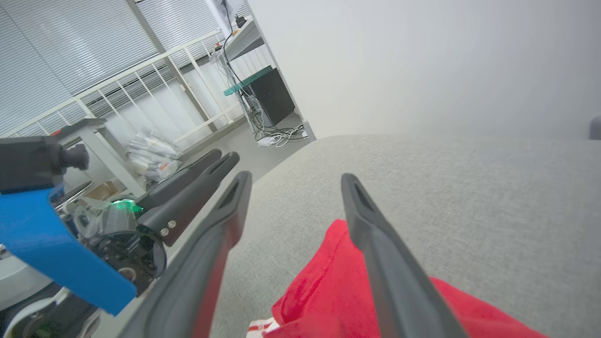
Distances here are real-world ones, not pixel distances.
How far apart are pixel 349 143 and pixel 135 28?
264.2cm

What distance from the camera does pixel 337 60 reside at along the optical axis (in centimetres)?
78.7

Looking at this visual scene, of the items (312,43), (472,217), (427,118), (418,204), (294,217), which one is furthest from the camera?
(312,43)

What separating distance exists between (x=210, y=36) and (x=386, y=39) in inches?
89.33

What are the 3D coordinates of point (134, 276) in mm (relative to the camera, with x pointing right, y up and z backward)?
(-95, -64, -128)

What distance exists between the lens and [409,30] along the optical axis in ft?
1.827

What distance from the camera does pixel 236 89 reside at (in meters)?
1.957

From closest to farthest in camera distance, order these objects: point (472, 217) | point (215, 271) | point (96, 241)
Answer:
point (215, 271) < point (96, 241) < point (472, 217)

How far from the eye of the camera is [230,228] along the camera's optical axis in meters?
0.080

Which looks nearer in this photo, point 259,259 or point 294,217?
point 259,259

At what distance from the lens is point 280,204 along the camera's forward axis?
0.376 meters

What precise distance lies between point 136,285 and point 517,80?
68.0 cm

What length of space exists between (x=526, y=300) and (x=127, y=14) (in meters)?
2.987

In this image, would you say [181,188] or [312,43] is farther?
[312,43]

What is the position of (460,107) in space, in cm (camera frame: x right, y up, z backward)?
(41.0, 15.0, -57.2)

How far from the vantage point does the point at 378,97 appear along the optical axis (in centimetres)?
75.2

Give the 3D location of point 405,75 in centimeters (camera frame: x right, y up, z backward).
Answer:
(29.8, 25.3, -63.5)

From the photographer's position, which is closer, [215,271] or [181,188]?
[215,271]

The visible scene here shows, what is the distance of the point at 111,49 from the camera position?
78.62 inches

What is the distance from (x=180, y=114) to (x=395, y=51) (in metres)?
2.327

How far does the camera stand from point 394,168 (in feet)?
1.065

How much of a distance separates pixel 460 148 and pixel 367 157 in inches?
5.17

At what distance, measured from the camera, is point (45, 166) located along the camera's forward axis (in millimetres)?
122
